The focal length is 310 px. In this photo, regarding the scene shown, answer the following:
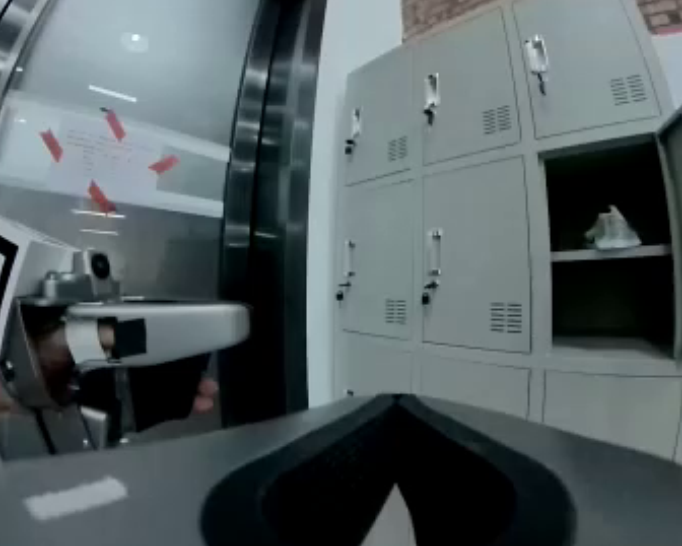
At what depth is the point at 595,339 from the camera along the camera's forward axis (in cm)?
56.3

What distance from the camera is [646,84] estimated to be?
338 mm

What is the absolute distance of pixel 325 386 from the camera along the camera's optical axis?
94.2cm

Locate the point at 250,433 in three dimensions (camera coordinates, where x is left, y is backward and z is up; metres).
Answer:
(0.025, -0.080, -0.043)

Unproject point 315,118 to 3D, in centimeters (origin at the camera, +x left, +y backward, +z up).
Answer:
(9.6, -93.5, 49.6)

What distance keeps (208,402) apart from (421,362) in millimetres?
601

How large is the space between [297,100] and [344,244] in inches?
18.67

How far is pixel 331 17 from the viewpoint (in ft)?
3.211

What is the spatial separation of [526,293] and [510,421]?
0.559 m

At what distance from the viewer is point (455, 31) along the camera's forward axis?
2.161 ft

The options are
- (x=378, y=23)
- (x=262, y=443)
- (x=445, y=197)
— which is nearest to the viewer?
(x=262, y=443)

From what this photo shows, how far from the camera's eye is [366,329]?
86.0 centimetres

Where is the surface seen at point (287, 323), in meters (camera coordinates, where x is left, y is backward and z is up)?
(0.150, -0.860, -0.140)

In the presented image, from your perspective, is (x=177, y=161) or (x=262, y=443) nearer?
(x=262, y=443)

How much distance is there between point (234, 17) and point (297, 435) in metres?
1.386

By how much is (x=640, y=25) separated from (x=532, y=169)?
415mm

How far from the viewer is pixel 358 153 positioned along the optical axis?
2.994 ft

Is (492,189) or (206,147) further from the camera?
(206,147)

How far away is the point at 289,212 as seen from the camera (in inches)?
34.22

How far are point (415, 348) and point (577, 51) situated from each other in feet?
2.609

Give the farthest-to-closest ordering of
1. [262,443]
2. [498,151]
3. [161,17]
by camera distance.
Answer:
1. [161,17]
2. [498,151]
3. [262,443]

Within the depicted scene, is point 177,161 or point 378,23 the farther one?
point 378,23

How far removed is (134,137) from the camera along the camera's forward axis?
2.590 feet
